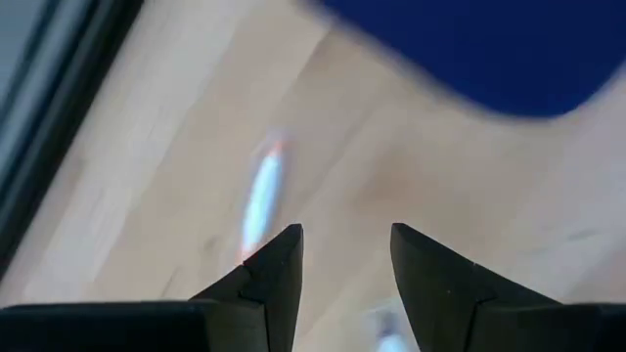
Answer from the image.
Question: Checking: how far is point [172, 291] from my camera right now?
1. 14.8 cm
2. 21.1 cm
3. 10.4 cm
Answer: 2.

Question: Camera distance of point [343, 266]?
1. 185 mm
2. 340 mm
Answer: 1.

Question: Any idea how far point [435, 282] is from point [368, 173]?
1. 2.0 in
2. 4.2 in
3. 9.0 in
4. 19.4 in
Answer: 2.

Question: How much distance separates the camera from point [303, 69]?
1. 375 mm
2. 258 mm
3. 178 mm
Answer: 3.

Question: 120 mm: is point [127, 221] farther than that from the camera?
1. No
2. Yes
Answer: 2.

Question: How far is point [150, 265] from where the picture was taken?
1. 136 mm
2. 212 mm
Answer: 2.

